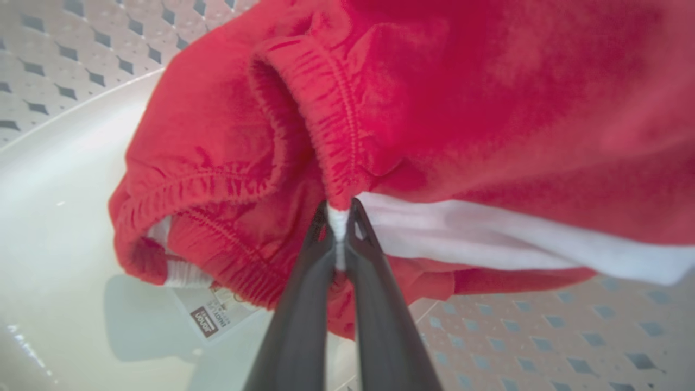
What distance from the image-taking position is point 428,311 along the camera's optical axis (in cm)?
16.1

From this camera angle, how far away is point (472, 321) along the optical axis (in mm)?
142

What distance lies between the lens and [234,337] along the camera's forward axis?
0.499 feet

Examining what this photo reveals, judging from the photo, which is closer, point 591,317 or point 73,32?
point 73,32

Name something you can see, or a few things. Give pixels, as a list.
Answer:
- clothing (434, 98)

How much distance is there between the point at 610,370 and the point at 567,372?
0.015 meters

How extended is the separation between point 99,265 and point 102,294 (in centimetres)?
1.6

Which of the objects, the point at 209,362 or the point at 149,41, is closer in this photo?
the point at 149,41

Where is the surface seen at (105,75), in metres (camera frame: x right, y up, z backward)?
(-0.099, 0.045, -0.103)

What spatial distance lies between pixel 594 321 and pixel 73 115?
24.1cm

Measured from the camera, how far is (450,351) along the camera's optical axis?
0.139 m

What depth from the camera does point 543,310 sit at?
12.2 cm

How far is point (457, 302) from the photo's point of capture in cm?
15.4

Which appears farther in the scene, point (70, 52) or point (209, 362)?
point (209, 362)

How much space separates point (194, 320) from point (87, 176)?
96mm

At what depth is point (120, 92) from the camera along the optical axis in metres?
0.115

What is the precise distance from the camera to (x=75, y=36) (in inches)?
3.22

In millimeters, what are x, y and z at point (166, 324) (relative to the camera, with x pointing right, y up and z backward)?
(-102, -78, -145)
